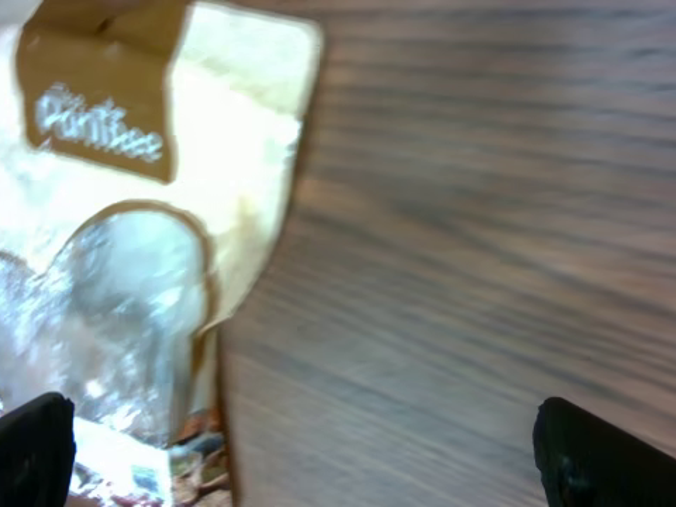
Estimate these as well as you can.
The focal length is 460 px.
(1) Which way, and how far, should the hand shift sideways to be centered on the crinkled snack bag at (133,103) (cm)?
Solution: left: 6.4
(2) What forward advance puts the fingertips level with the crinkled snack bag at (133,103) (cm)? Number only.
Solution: 9.2
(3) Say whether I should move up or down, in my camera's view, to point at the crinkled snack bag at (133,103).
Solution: up
